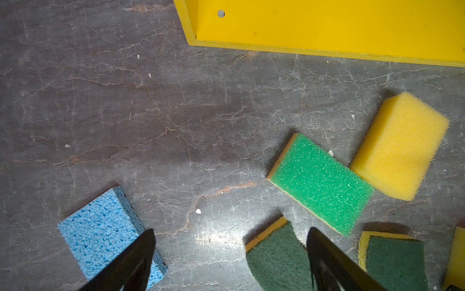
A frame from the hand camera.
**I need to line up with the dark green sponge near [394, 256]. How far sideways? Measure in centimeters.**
19.5 cm right.

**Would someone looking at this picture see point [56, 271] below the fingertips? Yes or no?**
Yes.

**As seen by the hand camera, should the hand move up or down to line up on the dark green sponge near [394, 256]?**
Down.

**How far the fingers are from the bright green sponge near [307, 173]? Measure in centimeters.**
14.2 cm.

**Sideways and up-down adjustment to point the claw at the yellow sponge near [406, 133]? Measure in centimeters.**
21.6 cm right, 0.8 cm up.

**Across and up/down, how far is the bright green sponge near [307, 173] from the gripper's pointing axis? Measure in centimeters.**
9.4 cm right, 3.2 cm down.

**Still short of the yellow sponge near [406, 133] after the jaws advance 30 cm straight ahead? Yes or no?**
No.

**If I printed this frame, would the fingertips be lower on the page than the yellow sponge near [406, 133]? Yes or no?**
Yes.

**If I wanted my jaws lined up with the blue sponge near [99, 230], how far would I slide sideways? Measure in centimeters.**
15.6 cm left.

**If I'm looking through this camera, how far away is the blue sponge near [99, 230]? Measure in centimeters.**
19.4 cm.

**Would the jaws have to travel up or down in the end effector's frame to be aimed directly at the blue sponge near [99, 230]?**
Down.

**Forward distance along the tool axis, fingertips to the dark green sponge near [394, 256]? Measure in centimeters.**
5.5 cm.

